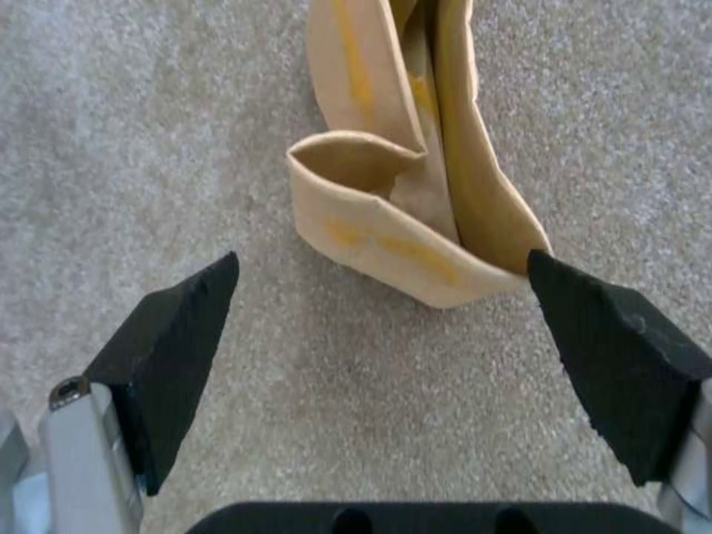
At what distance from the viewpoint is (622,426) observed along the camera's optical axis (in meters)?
0.086

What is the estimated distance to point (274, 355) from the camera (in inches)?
8.46

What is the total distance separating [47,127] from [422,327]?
11.41 inches

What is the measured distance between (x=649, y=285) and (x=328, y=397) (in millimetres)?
172

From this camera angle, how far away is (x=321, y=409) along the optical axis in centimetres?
20.5

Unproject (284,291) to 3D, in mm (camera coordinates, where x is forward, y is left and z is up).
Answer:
(218, 44, -11)

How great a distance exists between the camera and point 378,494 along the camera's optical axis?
19.4 centimetres

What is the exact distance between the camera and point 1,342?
253 mm

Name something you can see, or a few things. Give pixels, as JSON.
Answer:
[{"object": "folded brown cardboard scrap", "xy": [415, 186]}]

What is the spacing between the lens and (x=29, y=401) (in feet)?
0.803

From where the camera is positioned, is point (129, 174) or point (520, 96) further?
point (129, 174)

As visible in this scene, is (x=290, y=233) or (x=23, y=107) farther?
(x=23, y=107)

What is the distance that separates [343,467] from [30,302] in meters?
0.237

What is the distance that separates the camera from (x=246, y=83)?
0.236 m

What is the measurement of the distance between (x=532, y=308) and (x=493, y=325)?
2.1cm

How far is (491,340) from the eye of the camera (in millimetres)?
193

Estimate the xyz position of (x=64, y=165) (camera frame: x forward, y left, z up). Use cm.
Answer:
(25.8, 21.0, 5.5)
